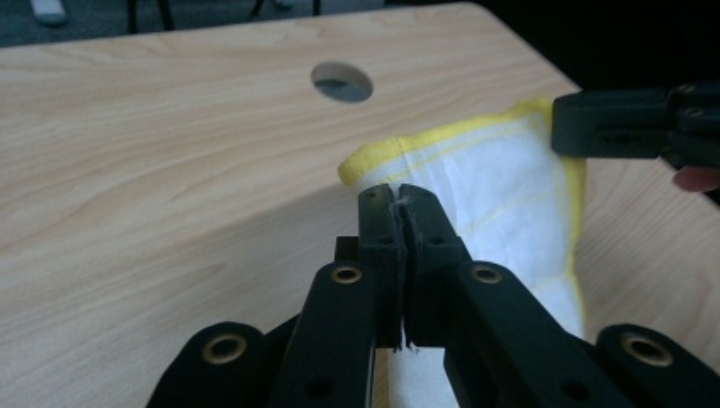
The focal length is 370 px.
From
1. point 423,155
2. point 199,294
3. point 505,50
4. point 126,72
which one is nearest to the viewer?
point 423,155

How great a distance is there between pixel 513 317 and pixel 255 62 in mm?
271

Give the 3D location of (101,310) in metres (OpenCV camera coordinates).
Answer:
(-0.112, 0.046, 0.158)

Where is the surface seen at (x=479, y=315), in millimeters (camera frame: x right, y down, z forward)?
(20, 19, 62)

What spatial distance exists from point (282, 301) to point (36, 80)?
0.20 metres

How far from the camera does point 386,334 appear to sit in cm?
8.8

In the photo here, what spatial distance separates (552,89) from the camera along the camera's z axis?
369 millimetres

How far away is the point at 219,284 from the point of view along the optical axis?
0.18 m

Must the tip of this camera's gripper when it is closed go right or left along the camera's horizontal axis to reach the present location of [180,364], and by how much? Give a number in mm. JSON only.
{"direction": "left", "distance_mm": 37}

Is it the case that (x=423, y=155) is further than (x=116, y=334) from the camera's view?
No

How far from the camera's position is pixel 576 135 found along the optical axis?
16.0 cm

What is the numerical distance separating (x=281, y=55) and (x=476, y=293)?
10.71 inches

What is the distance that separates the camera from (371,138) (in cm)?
26.1

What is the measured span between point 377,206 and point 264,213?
0.410 feet

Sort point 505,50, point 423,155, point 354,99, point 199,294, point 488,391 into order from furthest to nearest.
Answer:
1. point 505,50
2. point 354,99
3. point 199,294
4. point 423,155
5. point 488,391

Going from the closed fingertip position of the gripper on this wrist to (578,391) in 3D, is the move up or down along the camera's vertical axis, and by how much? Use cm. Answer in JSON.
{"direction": "down", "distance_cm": 1.7}

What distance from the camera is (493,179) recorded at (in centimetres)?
16.8

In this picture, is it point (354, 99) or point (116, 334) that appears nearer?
point (116, 334)

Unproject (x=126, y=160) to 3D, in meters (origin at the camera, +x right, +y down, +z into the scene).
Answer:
(-0.129, -0.024, 0.203)

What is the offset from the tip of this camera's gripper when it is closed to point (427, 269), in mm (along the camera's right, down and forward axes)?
(5, 6, -35)

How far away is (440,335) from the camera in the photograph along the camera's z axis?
0.272 feet

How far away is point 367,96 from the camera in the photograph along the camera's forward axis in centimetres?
29.4

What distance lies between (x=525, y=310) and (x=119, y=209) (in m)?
0.20

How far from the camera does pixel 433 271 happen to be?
0.08 m

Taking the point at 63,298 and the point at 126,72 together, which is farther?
the point at 126,72

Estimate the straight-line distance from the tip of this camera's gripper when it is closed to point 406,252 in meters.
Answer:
0.03

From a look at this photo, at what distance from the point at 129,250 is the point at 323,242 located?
0.10 metres
